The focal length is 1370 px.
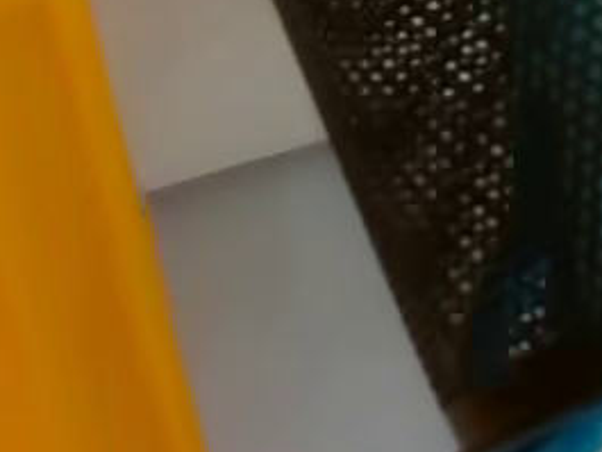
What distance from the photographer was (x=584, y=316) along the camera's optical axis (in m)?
0.140

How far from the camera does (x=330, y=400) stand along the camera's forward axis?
13.72 inches

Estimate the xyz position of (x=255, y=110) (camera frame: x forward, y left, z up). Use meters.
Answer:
(0.323, 0.011, 0.027)

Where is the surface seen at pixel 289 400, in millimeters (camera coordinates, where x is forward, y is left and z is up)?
(347, 3, -44)

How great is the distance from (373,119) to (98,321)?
0.057 m

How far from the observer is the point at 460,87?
15.1 centimetres

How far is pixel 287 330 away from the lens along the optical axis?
353 mm

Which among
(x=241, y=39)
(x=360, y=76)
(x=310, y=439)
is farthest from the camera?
(x=310, y=439)

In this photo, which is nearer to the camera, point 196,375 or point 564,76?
point 564,76

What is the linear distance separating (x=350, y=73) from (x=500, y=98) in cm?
2.4

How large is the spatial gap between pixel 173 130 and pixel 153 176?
0.095 feet

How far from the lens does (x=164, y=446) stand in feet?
0.388

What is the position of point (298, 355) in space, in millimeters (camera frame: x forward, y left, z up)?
(351, 1, -33)

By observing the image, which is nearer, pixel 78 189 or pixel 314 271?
pixel 78 189

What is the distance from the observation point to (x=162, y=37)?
0.270 meters

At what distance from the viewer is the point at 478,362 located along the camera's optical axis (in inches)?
5.99

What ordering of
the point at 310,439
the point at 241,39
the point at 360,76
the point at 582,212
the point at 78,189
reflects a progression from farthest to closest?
the point at 310,439
the point at 241,39
the point at 360,76
the point at 582,212
the point at 78,189

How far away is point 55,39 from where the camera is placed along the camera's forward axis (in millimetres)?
107

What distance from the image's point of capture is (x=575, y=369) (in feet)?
0.462

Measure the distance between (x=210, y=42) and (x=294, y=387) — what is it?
0.105 meters

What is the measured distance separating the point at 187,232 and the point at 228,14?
0.319ft

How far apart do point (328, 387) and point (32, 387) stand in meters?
0.236

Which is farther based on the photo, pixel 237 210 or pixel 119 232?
pixel 237 210
